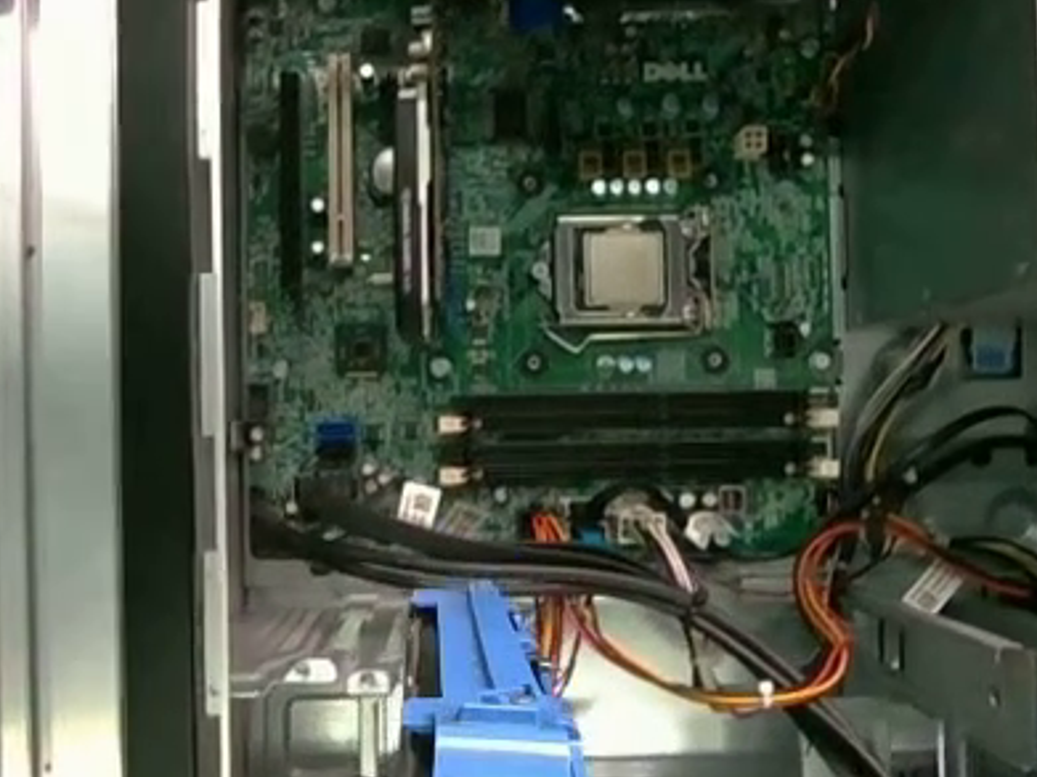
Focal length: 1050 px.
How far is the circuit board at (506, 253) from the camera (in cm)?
43.5
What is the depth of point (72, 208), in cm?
45.8
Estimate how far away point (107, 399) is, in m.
0.46
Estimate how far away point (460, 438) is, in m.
0.42
